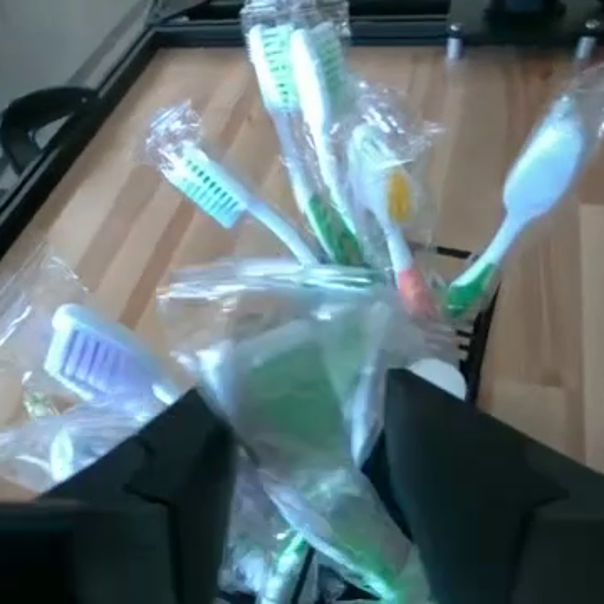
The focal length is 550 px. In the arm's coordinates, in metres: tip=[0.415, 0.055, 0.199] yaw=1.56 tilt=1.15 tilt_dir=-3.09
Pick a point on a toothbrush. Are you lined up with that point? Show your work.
Toothbrush: at (101, 363)
Going straight down, the gripper lands at: (316, 401)
Offset right in the image ≈ -0.046 m
Offset up in the image ≈ 0.013 m
Image right, in the arm's axes = (cos(yaw), sin(yaw)) = (cos(1.56), sin(1.56)) = (0.011, 1.000)
Image up, in the arm's axes = (-sin(yaw), cos(yaw)) = (-1.000, 0.011)
Move = offset right × image right + offset up × image up = -0.046 × (0.011, 1.000) + 0.013 × (-1.000, 0.011) = (-0.014, -0.046) m
New position = tip + move = (0.415, 0.055) + (-0.014, -0.046) = (0.401, 0.009) m
Length of the move = √((-0.014)² + (-0.046)²) = 0.048 m
Lined up (within 0.02 m)? 0.048 ≥ 0.02, so no
